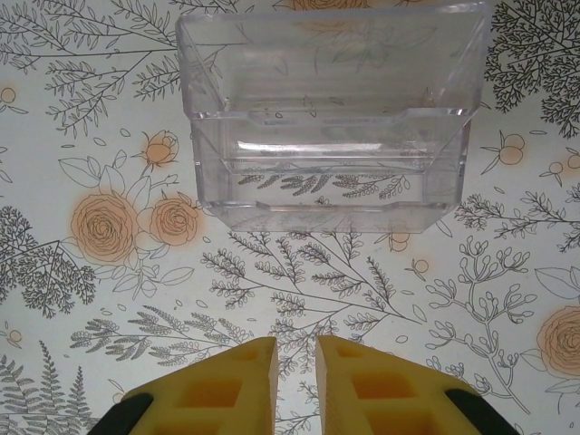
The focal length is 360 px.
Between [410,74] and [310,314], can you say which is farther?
[310,314]

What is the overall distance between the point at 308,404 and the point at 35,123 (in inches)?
8.62

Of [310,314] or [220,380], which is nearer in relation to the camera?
[220,380]

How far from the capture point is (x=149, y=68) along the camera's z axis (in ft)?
0.602

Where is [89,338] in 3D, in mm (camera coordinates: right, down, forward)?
(-120, 72, 207)

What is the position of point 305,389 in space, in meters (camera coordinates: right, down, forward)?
(0.007, 0.097, 0.199)

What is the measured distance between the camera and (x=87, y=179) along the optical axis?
195 millimetres

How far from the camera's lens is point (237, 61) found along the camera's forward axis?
0.179 meters

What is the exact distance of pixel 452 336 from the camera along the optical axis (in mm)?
188

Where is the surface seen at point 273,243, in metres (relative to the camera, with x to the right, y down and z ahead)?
(-0.010, 0.014, 0.190)

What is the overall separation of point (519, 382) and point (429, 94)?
16.0 centimetres

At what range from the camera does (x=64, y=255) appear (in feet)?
0.662

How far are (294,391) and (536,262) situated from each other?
0.147 meters

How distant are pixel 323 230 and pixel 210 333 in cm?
8.7

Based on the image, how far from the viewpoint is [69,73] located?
18.8 centimetres

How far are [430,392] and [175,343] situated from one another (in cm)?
17.3

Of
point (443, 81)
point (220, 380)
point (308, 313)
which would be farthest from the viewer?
point (308, 313)

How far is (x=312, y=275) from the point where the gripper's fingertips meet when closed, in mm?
98

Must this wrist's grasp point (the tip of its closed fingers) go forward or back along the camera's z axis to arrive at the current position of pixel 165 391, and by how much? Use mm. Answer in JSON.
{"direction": "back", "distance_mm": 29}

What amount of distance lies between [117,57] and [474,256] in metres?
0.213

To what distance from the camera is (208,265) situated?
0.195 m

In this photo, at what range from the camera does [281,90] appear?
0.179 m

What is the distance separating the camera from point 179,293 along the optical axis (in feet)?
0.651

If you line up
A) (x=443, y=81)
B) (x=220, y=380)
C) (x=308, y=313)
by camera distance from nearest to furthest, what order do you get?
(x=220, y=380) → (x=443, y=81) → (x=308, y=313)

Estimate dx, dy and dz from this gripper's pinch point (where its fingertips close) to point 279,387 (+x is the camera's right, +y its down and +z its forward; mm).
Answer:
(-9, 61, 107)

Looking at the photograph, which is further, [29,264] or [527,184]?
[29,264]

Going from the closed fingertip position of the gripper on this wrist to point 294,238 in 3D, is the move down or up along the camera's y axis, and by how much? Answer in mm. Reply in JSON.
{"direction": "up", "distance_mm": 24}
